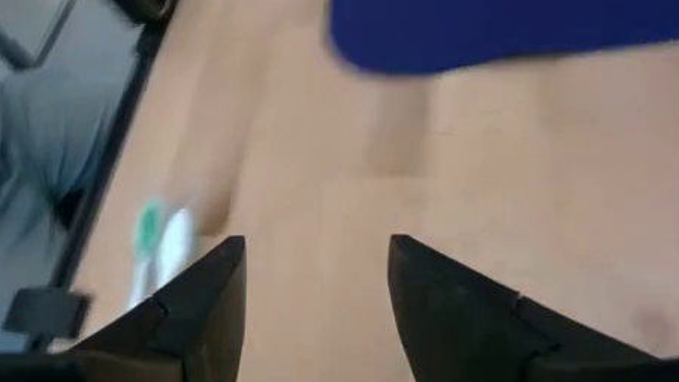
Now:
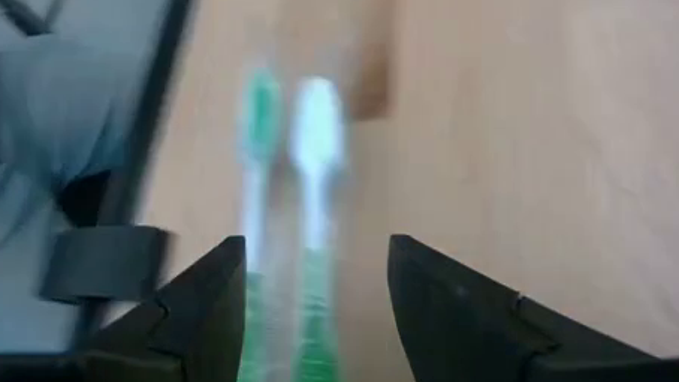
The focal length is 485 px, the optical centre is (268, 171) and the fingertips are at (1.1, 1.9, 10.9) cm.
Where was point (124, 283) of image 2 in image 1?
[61, 329]
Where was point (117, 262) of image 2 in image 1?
[57, 312]
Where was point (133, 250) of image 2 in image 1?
[67, 306]
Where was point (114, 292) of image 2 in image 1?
[55, 333]
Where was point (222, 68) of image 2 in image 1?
[135, 186]
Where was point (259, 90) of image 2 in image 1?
[150, 211]
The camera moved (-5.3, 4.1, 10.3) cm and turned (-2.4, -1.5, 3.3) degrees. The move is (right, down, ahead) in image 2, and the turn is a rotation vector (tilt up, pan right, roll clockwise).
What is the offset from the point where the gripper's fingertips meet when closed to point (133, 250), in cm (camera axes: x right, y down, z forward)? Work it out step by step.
Match in image 1: (67, 306)
Lens distortion: small
Corrected for the turn = (67, 306) rotated by (2.4, 1.5, -3.3) degrees = (91, 294)
Parallax in y = 294 − 250 = 44 px
Pixels from centre = 294 − 171 = 123 px
Depth = (focal length × move down − pixels from centre × move ahead) / parallax = (485 × 4.1 − 123 × 10.3) / 44 = (1988.5 − 1266.9) / 44 = 721.6 / 44 = 16.4 cm
Right of the camera = (x − centre x) × depth / focal length = (133 − 268) × 16.4 / 485 = -4.6 cm
Down from the camera = (y − centre y) × depth / focal length = (250 − 171) × 16.4 / 485 = 2.7 cm
Offset = (right, down, depth) − fingertips = (-4.6, 2.7, 16.4) − (1.1, 1.9, 10.9) = (-5.7, 0.8, 5.5) cm
Is that point where the fingertips would close? no
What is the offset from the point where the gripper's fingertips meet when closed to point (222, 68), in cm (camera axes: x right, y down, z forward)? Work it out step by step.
Match in image 1: (135, 186)
Lens distortion: small
Corrected for the turn = (135, 186) rotated by (2.4, 1.5, -3.3) degrees = (149, 173)
Parallax in y = 173 − 68 = 105 px
Pixels from centre = 173 − 171 = 2 px
Depth = (focal length × move down − pixels from centre × move ahead) / parallax = (485 × 4.1 − 2 × 10.3) / 105 = (1988.5 − 20.6) / 105 = 1967.9 / 105 = 18.7 cm
Right of the camera = (x − centre x) × depth / focal length = (222 − 268) × 18.7 / 485 = -1.8 cm
Down from the camera = (y − centre y) × depth / focal length = (68 − 171) × 18.7 / 485 = -4.0 cm
Offset = (right, down, depth) − fingertips = (-1.8, -4.0, 18.7) − (1.1, 1.9, 10.9) = (-2.9, -5.9, 7.8) cm
Is that point where the fingertips would close? no
